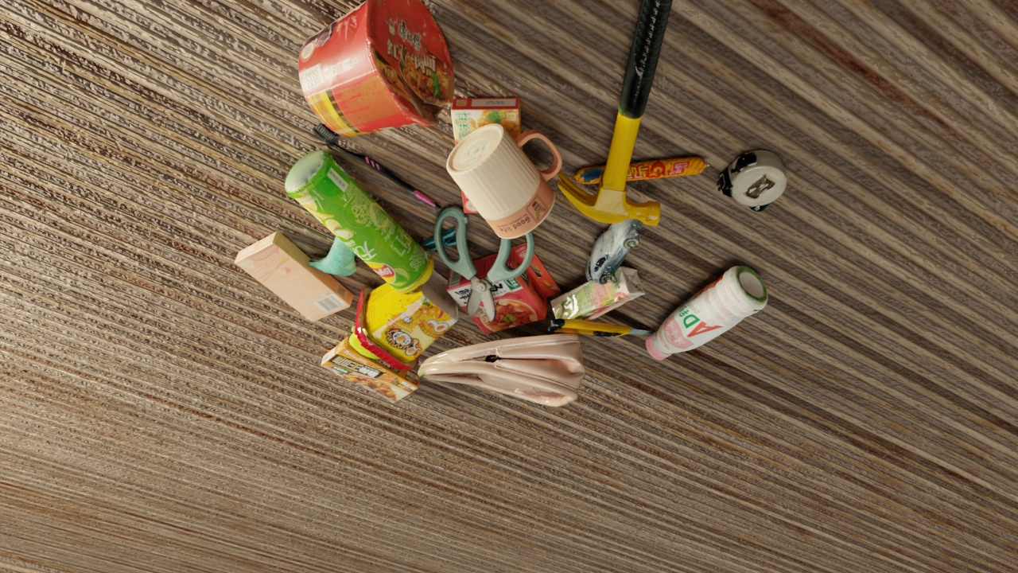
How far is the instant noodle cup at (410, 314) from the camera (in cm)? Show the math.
Edge pixels: (355, 320), (457, 320)
Physical span: about 14.7 cm
Apparent span = 457 - 355 = 102 px
Focal length: about 730 px
Distance from the camera = focal length * physical span / apparent span = 730 * 14.7 / 102 = 105.2 cm
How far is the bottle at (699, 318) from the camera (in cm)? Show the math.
Edge pixels: (646, 349), (761, 278)
Physical span: about 19.1 cm
Apparent span = sqrt((761 - 646)^2 + (349 - 278)^2) = 135 px
Distance from the camera = focal length * physical span / apparent span = 730 * 19.1 / 135 = 103.3 cm
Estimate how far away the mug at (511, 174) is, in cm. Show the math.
Edge pixels: (472, 131), (543, 221)
Physical span: about 13.0 cm
Apparent span = sqrt((543 - 472)^2 + (221 - 131)^2) = 115 px
Distance from the camera = focal length * physical span / apparent span = 730 * 13.0 / 115 = 82.5 cm
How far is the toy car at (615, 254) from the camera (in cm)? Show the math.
Edge pixels: (634, 219), (587, 279)
Physical span: about 9.9 cm
Apparent span = sqrt((634 - 587)^2 + (279 - 219)^2) = 76 px
Distance from the camera = focal length * physical span / apparent span = 730 * 9.9 / 76 = 95.1 cm
